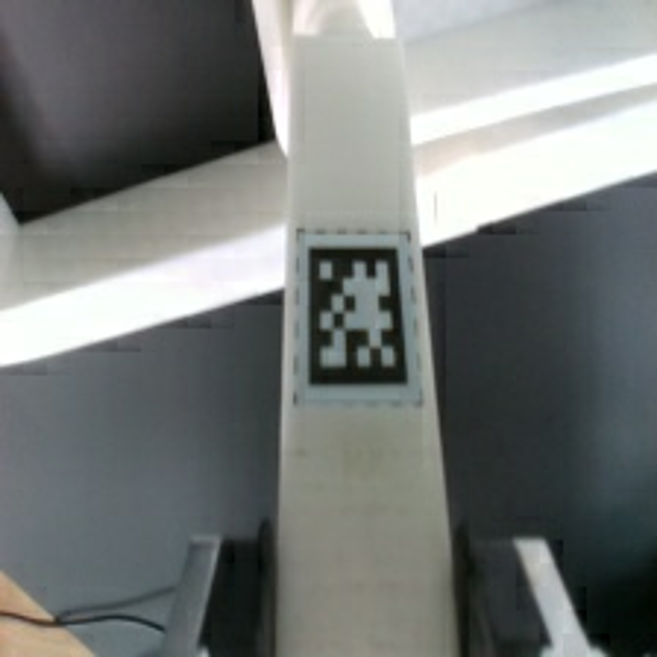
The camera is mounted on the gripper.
straight-line distance the spot at <51, 148> to the spot at <10, 359> (meters) = 0.06
viewer distance to the spot at <544, 115> (meters) = 0.17
the spot at <614, 165> depth (meters) = 0.17
depth order the spot at <274, 373> vs the spot at <133, 479> - farther = spot at <133, 479>
